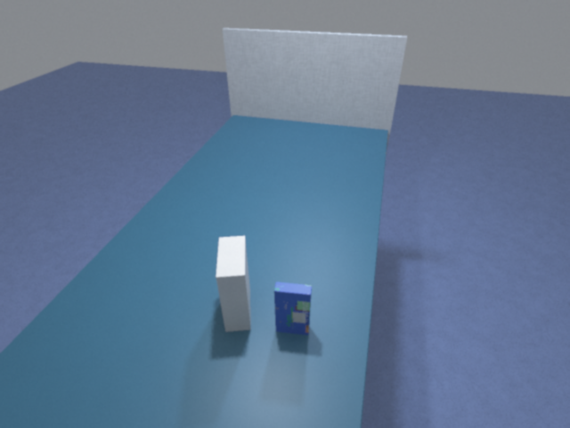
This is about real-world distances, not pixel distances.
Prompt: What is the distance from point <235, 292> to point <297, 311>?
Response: 13.6 cm

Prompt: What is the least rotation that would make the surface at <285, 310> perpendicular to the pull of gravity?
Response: 90 degrees

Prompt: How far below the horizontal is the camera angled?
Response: 37 degrees

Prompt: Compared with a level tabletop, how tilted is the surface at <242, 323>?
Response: 90 degrees

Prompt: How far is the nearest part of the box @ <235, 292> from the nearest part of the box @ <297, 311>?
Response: 5.6 cm

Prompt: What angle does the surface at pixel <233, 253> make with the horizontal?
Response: 0 degrees

